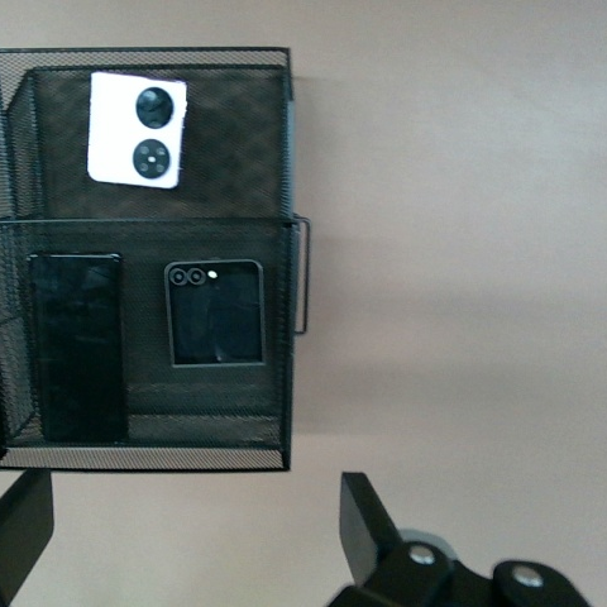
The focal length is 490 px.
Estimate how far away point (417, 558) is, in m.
0.103
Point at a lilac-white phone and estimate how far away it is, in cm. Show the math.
Position in the image: (137, 129)
Edge pixels: (130, 183), (140, 76)
Apparent size = √((140 - 130)² + (183 - 76)²) = 107 px
Real size ≈ 8.4 cm
Distance from the camera = focal length × real size / apparent size = 490 × 8.4 / 107 = 38.5 cm
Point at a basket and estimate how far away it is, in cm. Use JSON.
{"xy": [129, 52], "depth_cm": 44.7}
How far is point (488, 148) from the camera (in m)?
0.470
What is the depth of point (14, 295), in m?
0.434
